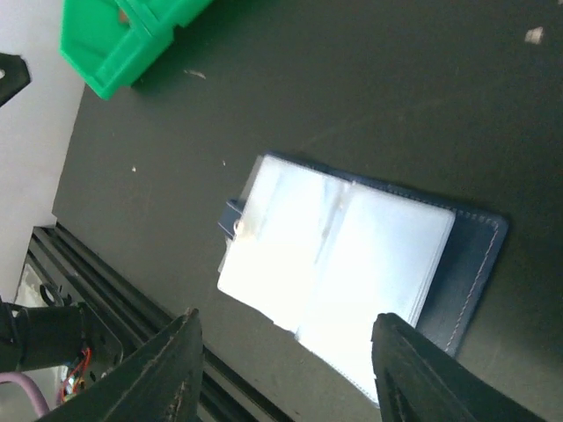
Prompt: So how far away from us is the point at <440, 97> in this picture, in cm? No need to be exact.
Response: About 18 centimeters.

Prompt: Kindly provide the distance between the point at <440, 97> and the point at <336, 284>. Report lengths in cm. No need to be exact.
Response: About 11 centimeters.

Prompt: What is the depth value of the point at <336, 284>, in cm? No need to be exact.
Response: About 19 centimeters.

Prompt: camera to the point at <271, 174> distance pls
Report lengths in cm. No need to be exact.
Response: About 23 centimeters.

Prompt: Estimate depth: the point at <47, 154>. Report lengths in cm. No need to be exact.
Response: About 59 centimeters.

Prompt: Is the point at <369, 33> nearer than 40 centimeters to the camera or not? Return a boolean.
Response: True

